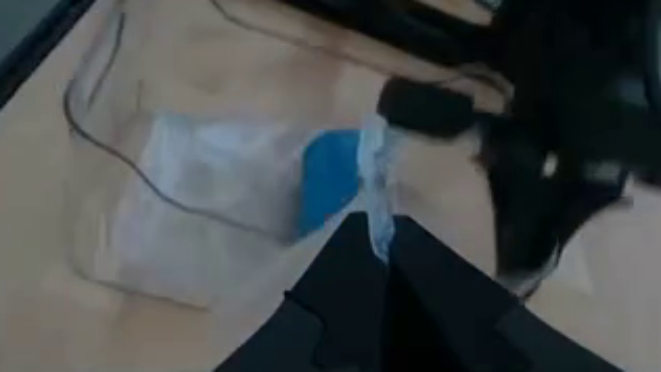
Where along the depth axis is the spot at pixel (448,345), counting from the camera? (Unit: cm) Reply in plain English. Relative to the camera, the spot at pixel (448,345) sits at a depth of 6.7 cm.
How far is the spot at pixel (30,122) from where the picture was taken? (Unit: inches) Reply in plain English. The spot at pixel (30,122) has a depth from the camera of 16.3 in.
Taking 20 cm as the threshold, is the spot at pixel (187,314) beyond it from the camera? yes
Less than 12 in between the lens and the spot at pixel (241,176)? no
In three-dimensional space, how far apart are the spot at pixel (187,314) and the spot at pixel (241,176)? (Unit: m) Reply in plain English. The estimated distance from the spot at pixel (241,176) to the spot at pixel (187,314) is 0.113 m.
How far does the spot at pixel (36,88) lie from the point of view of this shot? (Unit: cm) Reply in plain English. The range from the camera to the spot at pixel (36,88) is 43.4 cm.
